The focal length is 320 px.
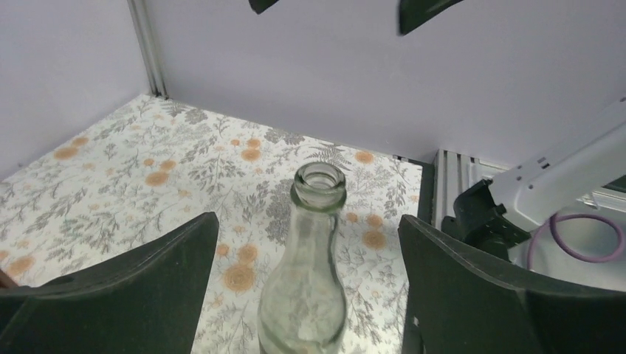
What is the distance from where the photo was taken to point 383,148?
76.8 cm

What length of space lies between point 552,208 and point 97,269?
0.423 meters

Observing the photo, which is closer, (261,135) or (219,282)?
(219,282)

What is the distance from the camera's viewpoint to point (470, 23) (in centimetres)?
55.2

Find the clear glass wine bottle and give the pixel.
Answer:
(305, 296)

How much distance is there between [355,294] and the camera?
44.9 centimetres

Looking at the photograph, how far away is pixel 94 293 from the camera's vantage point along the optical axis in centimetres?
6.4

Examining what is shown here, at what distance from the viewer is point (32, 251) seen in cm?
45.3

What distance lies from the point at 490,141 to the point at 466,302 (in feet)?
2.264

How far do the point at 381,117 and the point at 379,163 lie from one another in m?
0.116

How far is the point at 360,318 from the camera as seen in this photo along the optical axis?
42.3 cm

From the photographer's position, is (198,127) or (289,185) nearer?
(289,185)

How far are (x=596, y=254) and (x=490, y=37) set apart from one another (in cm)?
41.7

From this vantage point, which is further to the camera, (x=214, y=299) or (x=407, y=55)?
(x=407, y=55)

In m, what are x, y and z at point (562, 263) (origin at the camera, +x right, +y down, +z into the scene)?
(0.408, 0.137, 0.515)

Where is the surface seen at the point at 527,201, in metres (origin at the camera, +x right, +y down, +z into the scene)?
(0.241, 0.024, 0.356)

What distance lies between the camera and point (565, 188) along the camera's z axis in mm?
336

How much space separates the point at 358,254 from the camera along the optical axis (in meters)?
0.498
